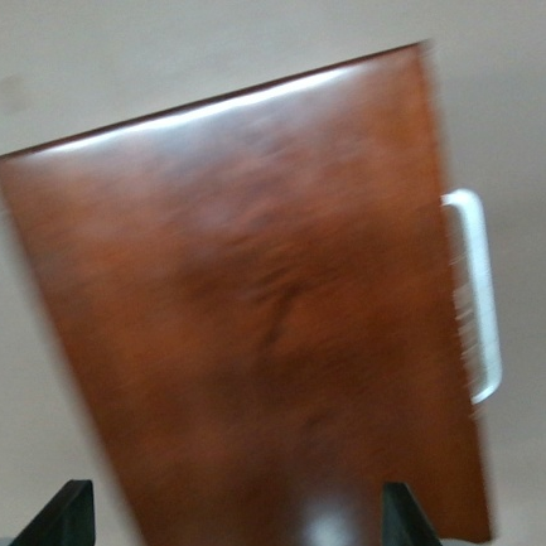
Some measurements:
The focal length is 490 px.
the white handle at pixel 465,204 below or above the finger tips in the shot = above
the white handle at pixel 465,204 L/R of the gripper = right
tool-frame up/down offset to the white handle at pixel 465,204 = up: 13.7 centimeters
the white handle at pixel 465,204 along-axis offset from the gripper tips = 33.7 centimeters
